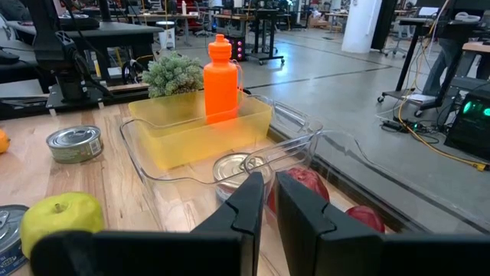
**What is the distance between the camera and the yellow bin?
A: 0.418 m B: 0.593 m**
A

**What is the distance between the camera and the tin located at x=228, y=169?
A: 2.551 m B: 0.361 m C: 1.329 m D: 0.693 m**
B

**What is the distance between the camera and the green leafy plant?
A: 0.557 m B: 0.274 m**
A

**What is the distance between the camera and the can located at x=75, y=145?
A: 0.203 m B: 0.096 m C: 0.429 m**
C

**What is the distance between the camera and the orange bottle?
A: 0.942 m B: 0.507 m C: 0.147 m D: 0.273 m**
B

**Based on this photo, what's the distance between the yellow bin located at x=181, y=140 and the tin located at x=228, y=169?
A: 0.059 m B: 0.109 m**
B

**Please work out how wide the green leafy plant is.
A: 0.088 m B: 0.182 m**
A

